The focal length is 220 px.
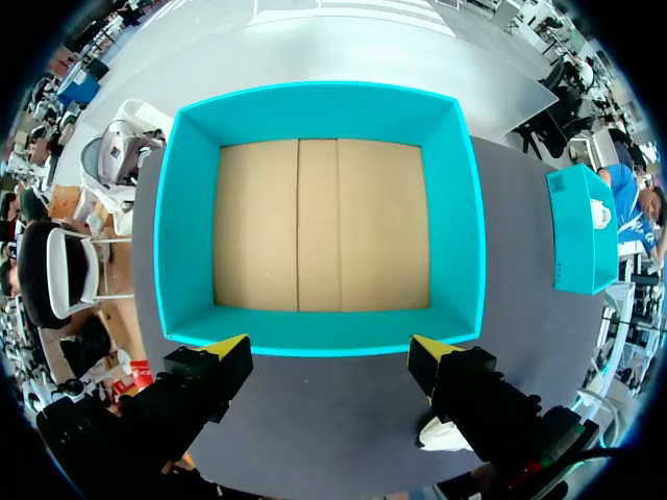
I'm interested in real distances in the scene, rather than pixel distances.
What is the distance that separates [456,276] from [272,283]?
10.46 inches

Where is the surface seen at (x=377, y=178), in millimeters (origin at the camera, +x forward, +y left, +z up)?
(332, -74, 122)

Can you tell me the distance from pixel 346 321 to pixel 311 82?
12.00 inches

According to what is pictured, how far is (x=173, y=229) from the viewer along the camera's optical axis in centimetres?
22.6

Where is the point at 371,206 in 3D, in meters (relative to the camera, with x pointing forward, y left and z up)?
(0.332, -0.062, 0.075)

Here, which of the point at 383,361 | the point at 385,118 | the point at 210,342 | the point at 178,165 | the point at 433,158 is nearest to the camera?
the point at 210,342

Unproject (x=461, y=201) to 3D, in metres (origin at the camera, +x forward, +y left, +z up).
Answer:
(0.234, -0.160, 0.066)

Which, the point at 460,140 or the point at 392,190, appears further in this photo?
the point at 392,190

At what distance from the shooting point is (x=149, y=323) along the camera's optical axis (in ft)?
1.09

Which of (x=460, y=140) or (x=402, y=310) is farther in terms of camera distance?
(x=402, y=310)

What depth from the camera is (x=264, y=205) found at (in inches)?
13.01

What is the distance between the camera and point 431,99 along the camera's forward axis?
0.20 m

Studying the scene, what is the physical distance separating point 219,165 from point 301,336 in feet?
1.03

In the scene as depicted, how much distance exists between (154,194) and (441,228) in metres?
0.53

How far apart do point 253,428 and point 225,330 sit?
297 millimetres

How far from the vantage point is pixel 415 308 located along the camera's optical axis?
33.3 centimetres

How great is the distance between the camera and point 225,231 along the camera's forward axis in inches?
13.03

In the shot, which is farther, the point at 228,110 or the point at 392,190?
the point at 392,190

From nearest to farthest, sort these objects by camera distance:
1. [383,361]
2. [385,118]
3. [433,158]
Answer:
1. [385,118]
2. [433,158]
3. [383,361]

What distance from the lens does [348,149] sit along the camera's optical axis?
0.33 m

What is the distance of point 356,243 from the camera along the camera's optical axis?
33.2 centimetres

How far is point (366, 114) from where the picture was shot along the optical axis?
256mm

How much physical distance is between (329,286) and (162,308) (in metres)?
0.24
